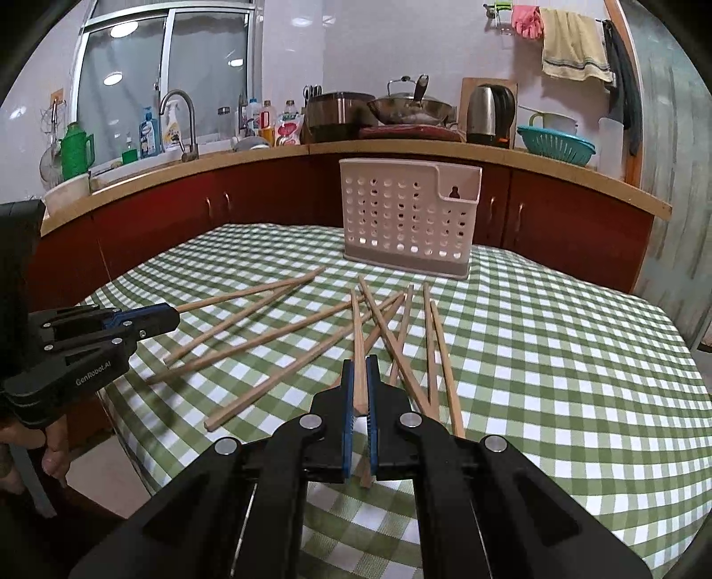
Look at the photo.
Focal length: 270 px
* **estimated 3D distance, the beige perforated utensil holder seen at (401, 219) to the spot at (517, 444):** 28 cm
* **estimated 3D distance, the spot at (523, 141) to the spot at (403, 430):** 101 cm
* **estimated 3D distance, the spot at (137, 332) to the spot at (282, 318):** 16 cm
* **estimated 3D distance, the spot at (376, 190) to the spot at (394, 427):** 31 cm
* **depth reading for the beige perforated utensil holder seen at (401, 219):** 33 cm
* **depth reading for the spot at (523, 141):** 69 cm
